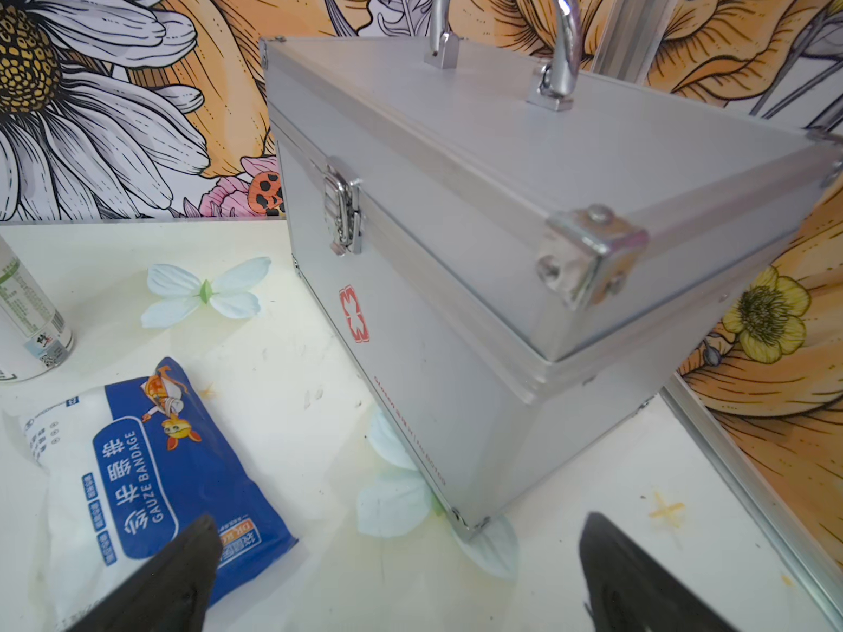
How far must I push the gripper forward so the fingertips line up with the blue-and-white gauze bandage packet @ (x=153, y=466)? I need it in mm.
About 61 millimetres along the axis.
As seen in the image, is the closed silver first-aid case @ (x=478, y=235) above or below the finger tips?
In the image, the closed silver first-aid case @ (x=478, y=235) is above the finger tips.
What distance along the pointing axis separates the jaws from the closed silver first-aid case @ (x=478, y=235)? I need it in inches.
Approximately 1.6 inches.
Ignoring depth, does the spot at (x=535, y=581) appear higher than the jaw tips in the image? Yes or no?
No.
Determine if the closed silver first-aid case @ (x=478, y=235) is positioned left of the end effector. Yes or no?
no
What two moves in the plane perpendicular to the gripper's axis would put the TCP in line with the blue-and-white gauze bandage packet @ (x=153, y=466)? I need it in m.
It's 0.116 metres left and 0.046 metres down.
